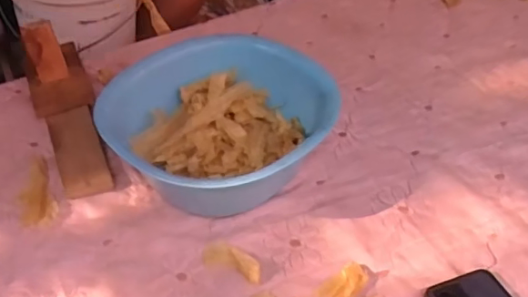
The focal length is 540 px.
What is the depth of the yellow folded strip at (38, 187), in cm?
69.4
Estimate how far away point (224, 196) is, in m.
0.61
